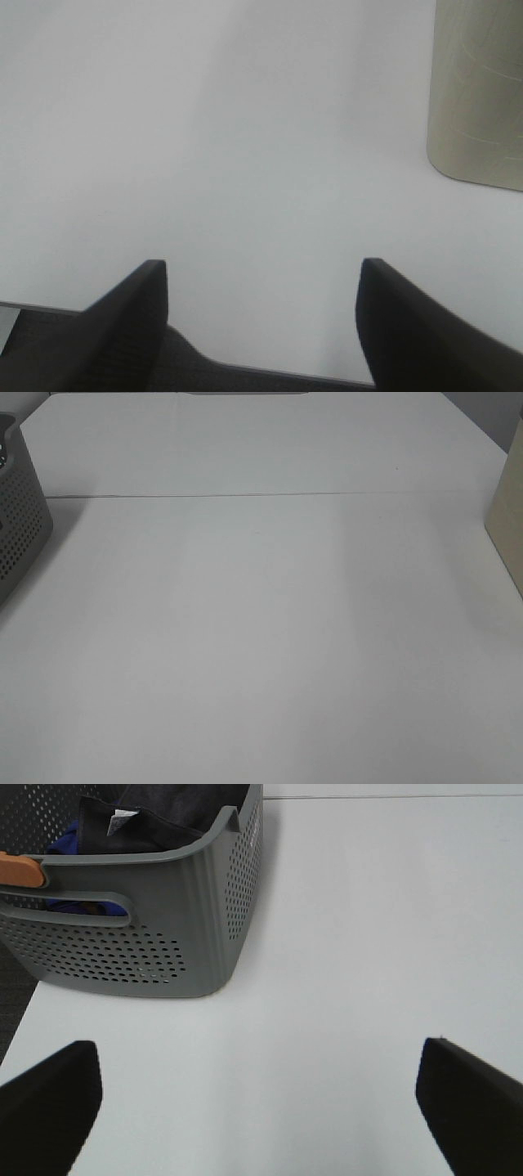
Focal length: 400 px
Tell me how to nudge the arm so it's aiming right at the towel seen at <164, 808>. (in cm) Move the gripper 10.9 centimeters to the left and 7.2 centimeters up.
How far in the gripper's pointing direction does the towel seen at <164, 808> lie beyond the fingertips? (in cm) It's 42.5 centimeters.
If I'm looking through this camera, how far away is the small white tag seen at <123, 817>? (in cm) Approximately 42.7 centimeters.
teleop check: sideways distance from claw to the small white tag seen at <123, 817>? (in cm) I'd say 13.8 centimeters to the left.
